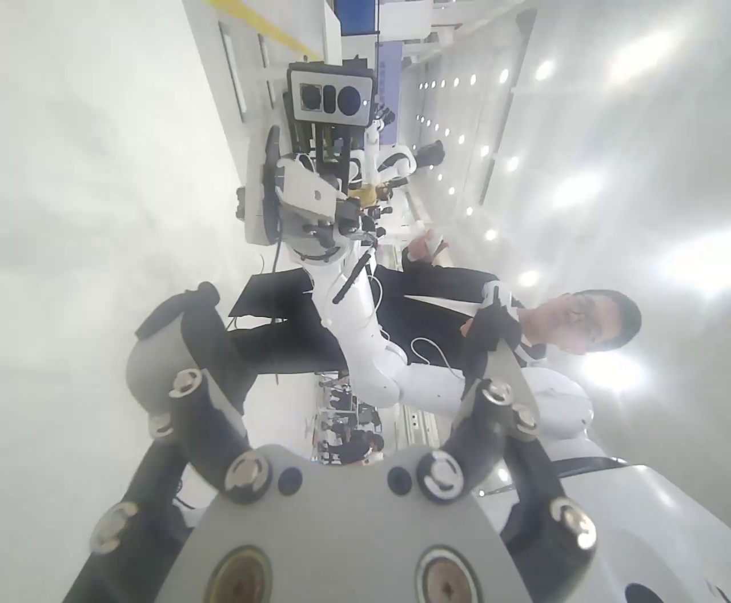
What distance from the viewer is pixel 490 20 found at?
4.821 meters

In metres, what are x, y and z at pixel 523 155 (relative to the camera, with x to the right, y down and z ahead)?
(3.309, -2.772, 4.886)

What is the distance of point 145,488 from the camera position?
65 mm

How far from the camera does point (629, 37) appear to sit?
3468mm

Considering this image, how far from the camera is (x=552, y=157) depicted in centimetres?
446.1

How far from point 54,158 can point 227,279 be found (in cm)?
26.3

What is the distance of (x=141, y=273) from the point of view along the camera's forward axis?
11.37 inches

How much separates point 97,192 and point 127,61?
0.503ft

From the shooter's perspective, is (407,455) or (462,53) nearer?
(407,455)

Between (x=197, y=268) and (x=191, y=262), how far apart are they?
0.015m

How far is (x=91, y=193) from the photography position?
236mm

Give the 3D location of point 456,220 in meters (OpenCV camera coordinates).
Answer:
(2.595, -1.962, 6.283)

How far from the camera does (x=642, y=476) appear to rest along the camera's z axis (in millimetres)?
286

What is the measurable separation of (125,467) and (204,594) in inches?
13.02

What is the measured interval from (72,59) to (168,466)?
351mm

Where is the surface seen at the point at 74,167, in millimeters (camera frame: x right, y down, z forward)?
(-243, -116, 223)

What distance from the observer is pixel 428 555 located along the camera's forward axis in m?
0.046

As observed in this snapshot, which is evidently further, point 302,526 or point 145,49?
point 145,49

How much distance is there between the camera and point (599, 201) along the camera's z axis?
3954 millimetres

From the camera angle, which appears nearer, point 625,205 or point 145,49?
point 145,49

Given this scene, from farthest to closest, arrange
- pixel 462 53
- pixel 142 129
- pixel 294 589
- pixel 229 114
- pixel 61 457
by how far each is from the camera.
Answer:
pixel 462 53
pixel 229 114
pixel 142 129
pixel 61 457
pixel 294 589

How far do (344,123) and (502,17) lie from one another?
24.248ft

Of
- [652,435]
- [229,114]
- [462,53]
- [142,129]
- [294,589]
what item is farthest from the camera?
[462,53]
